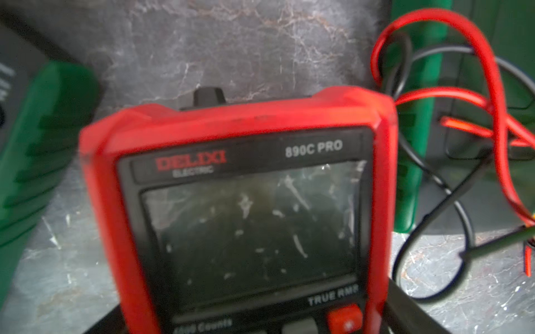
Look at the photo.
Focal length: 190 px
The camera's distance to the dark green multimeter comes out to 57 millimetres.
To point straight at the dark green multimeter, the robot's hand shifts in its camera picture up.
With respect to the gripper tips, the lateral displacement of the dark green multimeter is 67 millimetres left.
